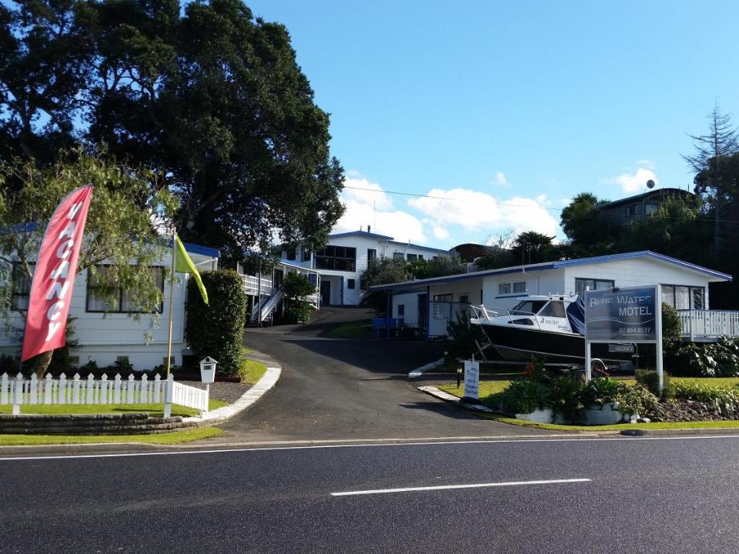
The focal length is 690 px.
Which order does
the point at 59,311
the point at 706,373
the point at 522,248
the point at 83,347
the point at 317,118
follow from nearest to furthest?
the point at 59,311
the point at 83,347
the point at 706,373
the point at 317,118
the point at 522,248

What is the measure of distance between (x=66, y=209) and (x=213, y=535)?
919 cm

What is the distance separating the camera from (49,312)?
40.3 feet

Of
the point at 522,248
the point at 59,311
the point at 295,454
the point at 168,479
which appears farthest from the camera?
the point at 522,248

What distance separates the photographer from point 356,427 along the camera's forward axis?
13.6 m

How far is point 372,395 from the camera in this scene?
58.6 ft

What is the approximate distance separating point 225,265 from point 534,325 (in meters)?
15.8

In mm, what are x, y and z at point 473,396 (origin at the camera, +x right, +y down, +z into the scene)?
(2570, 2946, 16868)

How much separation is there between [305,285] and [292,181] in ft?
39.0

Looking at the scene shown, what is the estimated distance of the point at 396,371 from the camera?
22640 mm

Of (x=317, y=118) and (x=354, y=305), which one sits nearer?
(x=317, y=118)

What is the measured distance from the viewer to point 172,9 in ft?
90.8

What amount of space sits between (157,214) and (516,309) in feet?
39.5

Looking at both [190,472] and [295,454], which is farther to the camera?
[295,454]

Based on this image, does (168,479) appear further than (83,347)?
No

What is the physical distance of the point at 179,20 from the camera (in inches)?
1089

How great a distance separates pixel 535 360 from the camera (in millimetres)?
18329

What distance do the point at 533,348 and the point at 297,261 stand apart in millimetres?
35215

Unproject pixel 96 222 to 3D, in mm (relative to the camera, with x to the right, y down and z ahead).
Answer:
(-5813, -1158, 15093)

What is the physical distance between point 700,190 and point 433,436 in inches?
1890

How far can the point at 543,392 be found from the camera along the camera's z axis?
629 inches

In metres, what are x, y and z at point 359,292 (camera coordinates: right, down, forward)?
(-0.81, 1.22, 56.13)

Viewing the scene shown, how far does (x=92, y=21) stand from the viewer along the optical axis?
27157mm
